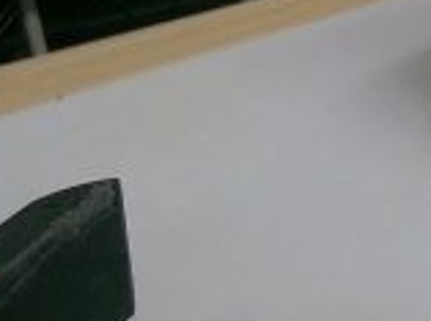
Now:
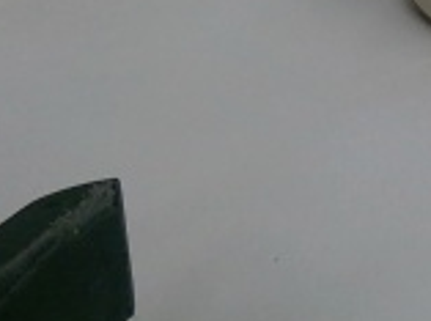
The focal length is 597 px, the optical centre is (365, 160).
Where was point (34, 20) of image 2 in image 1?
[113, 153]
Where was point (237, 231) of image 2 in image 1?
out of view
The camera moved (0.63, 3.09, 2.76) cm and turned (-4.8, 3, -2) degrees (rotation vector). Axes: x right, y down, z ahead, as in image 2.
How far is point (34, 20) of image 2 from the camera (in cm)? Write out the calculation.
Same point in image 1: (113, 153)
Lens distortion: small
With the camera's turn undone = (113, 153) rotated by (4.8, -3, 2) degrees = (75, 92)
Shift in y = 92 - 20 = 72 px
Pixels from centre = 92 - 160 = -68 px
Depth = (focal length * move down - pixels from centre * move ahead) / shift = (597 * 3.09 - (-68) * 2.76) / 72 = (1844.73 - (-187.68)) / 72 = 2032.41 / 72 = 28.2 cm
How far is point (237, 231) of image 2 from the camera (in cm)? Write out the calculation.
Same point in image 1: out of view, so can't triangulate
Estimated depth ~ 20.2 cm
